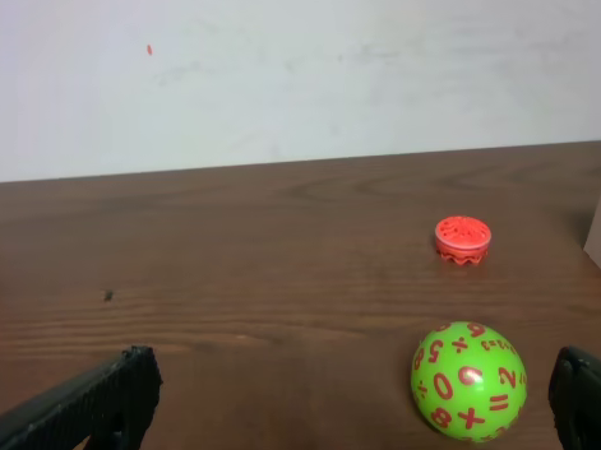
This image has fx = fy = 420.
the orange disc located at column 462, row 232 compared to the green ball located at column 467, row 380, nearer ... the green ball
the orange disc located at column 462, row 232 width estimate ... 49 mm
